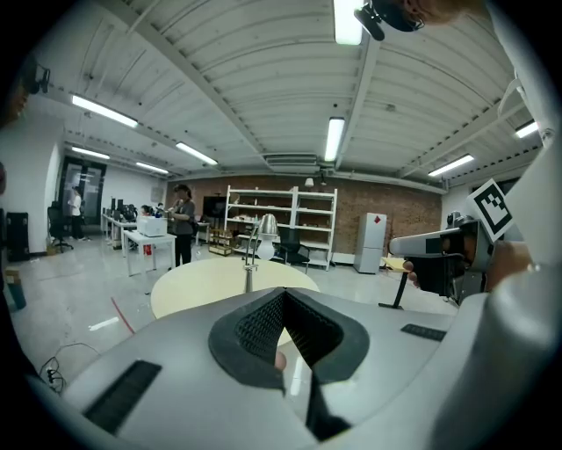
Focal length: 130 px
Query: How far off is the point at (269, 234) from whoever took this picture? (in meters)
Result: 0.36 meters
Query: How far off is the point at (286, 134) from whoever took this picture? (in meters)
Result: 2.34 meters
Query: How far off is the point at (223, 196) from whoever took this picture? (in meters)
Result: 4.29 meters
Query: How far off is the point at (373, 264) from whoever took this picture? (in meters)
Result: 2.81 meters
